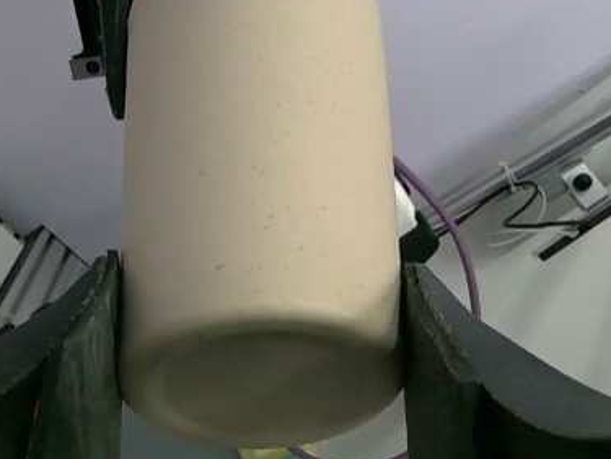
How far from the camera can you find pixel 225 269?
0.404 feet

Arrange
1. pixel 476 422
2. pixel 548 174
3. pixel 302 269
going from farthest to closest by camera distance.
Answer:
pixel 548 174 > pixel 302 269 > pixel 476 422

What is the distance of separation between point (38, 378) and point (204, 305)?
40 mm

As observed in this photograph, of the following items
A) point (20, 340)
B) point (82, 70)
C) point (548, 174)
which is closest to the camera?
point (20, 340)

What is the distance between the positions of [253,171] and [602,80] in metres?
0.846

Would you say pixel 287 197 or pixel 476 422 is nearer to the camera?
pixel 476 422

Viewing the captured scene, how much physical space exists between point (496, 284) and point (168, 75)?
981mm

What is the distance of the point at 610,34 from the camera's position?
2.671ft

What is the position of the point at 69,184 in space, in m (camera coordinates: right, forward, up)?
(-0.303, 0.813, 0.058)

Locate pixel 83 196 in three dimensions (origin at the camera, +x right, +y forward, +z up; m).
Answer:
(-0.288, 0.824, 0.044)

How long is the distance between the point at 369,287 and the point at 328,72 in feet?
0.174

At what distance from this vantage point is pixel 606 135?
810mm

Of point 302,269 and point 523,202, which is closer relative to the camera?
point 302,269

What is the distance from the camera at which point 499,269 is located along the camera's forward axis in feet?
3.427

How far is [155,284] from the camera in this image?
127mm

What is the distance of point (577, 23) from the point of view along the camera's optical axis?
2.620 feet

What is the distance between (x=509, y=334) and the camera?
111.9 centimetres

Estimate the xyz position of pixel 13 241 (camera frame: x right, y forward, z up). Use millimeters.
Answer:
(-358, 779, -15)

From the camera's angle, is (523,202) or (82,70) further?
(523,202)

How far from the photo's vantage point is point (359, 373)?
9.9 centimetres

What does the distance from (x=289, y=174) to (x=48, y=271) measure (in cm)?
74.5

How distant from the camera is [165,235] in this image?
0.132 meters

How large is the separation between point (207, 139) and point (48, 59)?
677 millimetres
